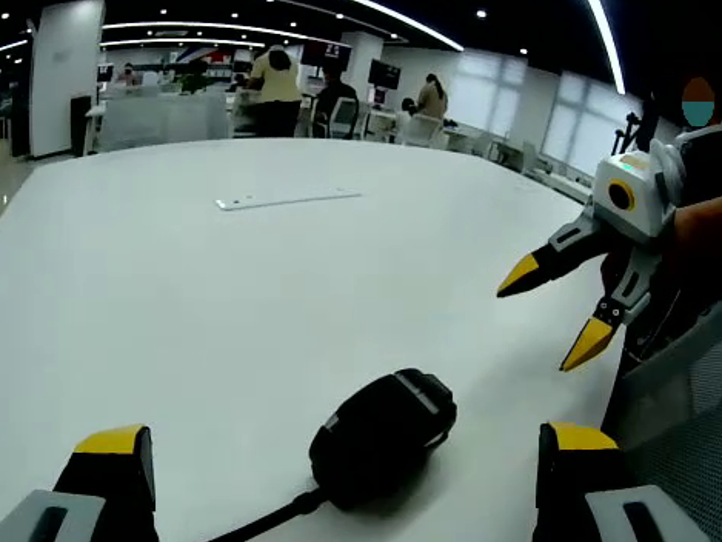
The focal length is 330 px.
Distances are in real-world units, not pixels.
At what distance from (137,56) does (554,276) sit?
7.894m

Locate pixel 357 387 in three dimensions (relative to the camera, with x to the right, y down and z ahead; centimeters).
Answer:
(-0.3, 9.5, 25.5)

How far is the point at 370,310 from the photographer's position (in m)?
0.345

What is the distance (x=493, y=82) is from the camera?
5688 mm

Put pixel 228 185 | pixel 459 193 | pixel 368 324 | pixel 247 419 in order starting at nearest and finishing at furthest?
pixel 247 419 → pixel 368 324 → pixel 228 185 → pixel 459 193

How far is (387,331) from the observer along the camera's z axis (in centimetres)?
32.0

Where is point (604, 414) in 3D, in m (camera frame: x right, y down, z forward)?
(0.260, 0.155, 0.253)

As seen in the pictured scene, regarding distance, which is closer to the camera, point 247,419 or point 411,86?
point 247,419

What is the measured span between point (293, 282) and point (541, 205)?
991mm

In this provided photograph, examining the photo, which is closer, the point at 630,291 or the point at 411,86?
the point at 630,291

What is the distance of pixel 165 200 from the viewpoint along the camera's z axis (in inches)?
19.12

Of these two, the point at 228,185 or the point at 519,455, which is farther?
the point at 228,185

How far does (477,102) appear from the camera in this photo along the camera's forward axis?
6.023 meters

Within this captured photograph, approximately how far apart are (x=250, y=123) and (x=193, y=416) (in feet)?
10.791

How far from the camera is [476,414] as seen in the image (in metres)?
0.246

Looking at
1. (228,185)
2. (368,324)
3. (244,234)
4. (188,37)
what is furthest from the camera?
(188,37)

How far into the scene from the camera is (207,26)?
5.041 meters

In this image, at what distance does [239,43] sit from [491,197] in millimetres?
7379

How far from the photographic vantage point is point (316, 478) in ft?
0.548

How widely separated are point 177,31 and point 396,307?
8013mm

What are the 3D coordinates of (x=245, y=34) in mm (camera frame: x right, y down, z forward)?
(-2591, -5244, 5539)

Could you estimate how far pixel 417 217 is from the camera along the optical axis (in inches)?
24.02

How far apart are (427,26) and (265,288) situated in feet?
21.759
